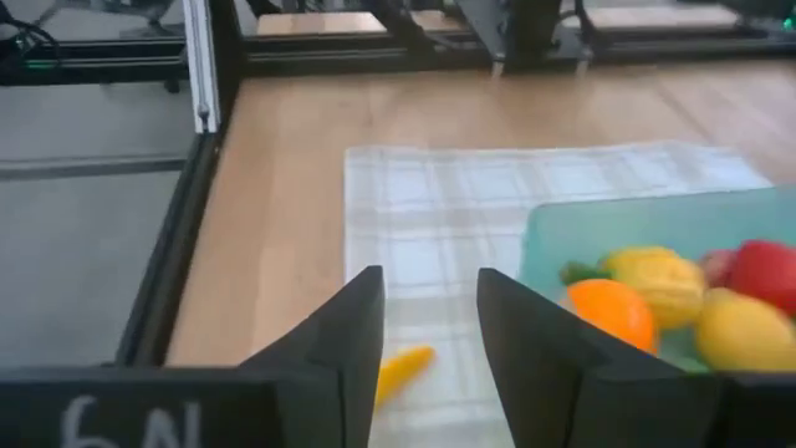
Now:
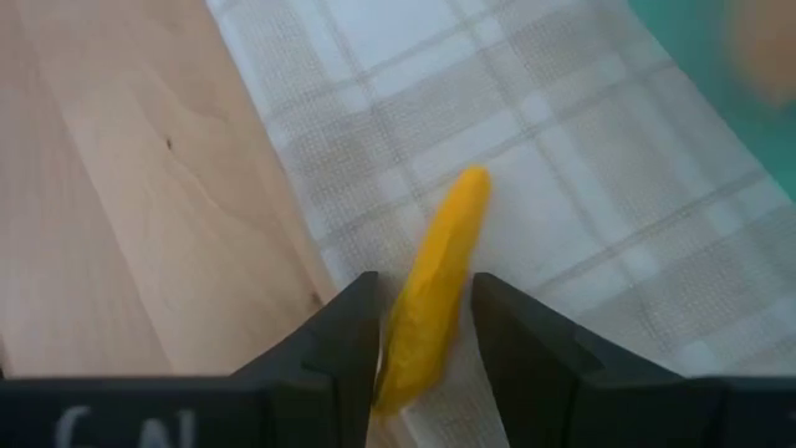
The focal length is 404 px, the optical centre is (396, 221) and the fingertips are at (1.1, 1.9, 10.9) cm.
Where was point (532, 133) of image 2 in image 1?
[455, 338]
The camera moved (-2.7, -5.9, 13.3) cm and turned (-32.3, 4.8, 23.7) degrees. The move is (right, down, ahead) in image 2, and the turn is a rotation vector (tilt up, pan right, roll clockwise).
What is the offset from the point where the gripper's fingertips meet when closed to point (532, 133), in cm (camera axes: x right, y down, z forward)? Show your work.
Same point in image 1: (455, 338)
Lens distortion: small
With the camera's turn undone = (455, 338) rotated by (32.3, -4.8, -23.7) degrees = (416, 83)
Shift in x = 416 - 532 = -116 px
Pixels from centre = 416 - 396 = 20 px
Depth = (focal length * move right - pixels from centre * move ahead) / shift = (404 * (-2.7) - 20 * 13.3) / (-116) = (-1090.8 - 266) / (-116) = -1356.8 / (-116) = 11.7 cm
Right of the camera = (x - centre x) * depth / focal length = (532 - 396) * 11.7 / 404 = 3.9 cm
Down from the camera = (y - centre y) * depth / focal length = (133 - 221) * 11.7 / 404 = -2.5 cm
From the fingertips = (right, down, depth) - fingertips = (3.9, -2.5, 11.7) - (1.1, 1.9, 10.9) = (2.8, -4.4, 0.8) cm
Is that point where the fingertips would close? no
